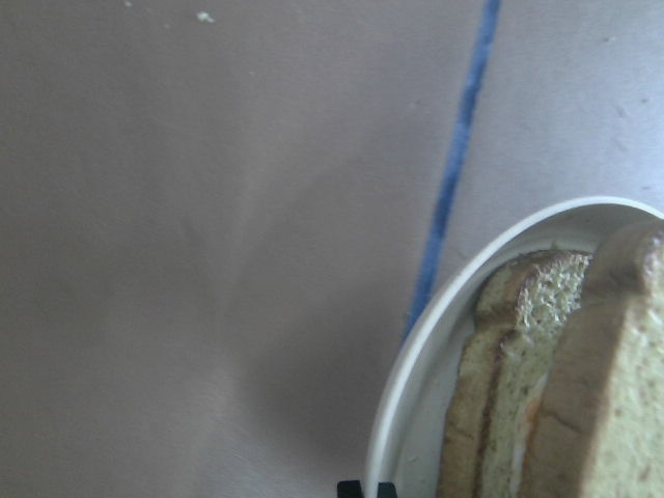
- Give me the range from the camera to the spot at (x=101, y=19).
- approx. 167mm
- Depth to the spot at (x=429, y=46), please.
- approx. 228mm
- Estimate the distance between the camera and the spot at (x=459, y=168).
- approx. 244mm
